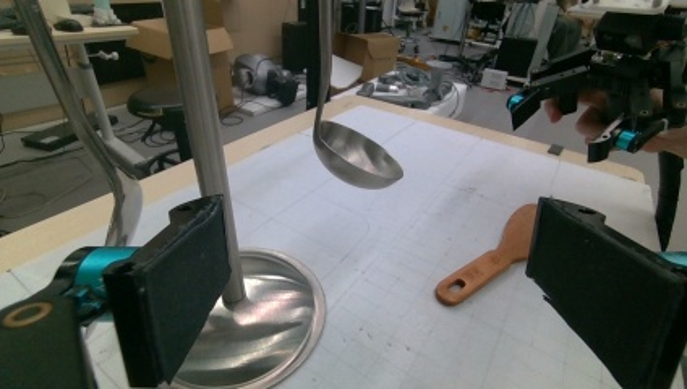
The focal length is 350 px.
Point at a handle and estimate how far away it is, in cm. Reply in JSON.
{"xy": [470, 277], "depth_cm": 32.2}
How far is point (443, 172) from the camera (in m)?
0.509
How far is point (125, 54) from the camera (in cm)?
227.9
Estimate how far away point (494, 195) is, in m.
0.465
